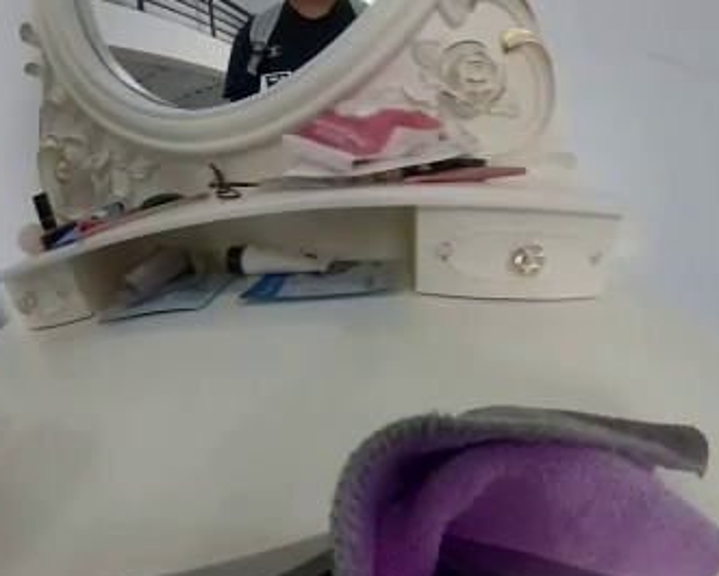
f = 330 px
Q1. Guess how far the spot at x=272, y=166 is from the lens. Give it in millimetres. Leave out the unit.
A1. 368

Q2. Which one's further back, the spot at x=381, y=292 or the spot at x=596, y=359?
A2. spot at x=381, y=292

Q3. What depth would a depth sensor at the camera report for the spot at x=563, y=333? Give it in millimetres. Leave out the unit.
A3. 216

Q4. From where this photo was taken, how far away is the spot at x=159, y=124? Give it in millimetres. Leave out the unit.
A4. 352

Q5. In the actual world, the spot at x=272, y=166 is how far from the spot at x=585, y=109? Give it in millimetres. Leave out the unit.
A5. 354

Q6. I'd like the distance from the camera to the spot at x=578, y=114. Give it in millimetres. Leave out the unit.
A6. 329

